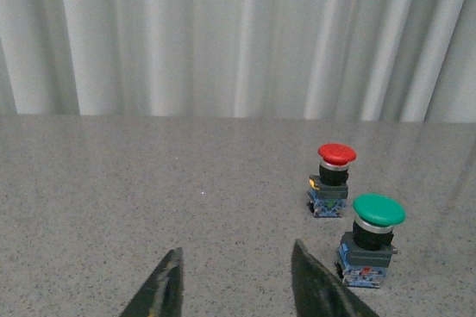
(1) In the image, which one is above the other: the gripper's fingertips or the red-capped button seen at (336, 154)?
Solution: The red-capped button seen at (336, 154)
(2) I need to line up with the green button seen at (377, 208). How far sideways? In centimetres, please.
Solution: Right by 12.8 cm
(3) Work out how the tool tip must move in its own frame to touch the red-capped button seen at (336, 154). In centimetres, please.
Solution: Right by 13.1 cm, down by 8.0 cm, forward by 24.0 cm
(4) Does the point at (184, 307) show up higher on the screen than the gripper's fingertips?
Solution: No
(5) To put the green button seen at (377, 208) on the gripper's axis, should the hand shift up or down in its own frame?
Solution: Down
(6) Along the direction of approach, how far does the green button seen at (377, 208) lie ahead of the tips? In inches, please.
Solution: 5.6 in
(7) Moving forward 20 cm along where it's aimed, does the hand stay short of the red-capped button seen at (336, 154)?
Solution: Yes
